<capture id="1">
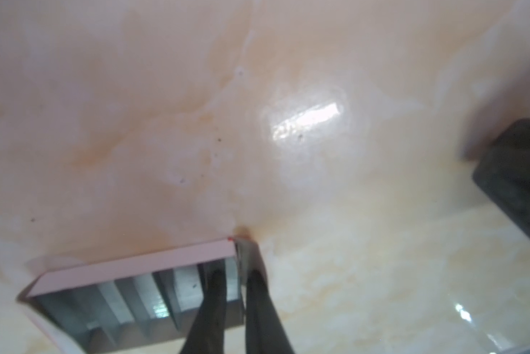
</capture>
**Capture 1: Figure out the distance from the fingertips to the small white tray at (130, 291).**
The gap is 3.8 cm.

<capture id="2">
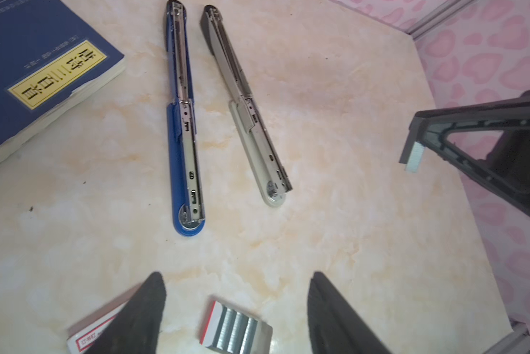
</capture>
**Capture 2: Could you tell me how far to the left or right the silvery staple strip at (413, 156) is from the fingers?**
For the silvery staple strip at (413, 156): 13.3 cm to the right.

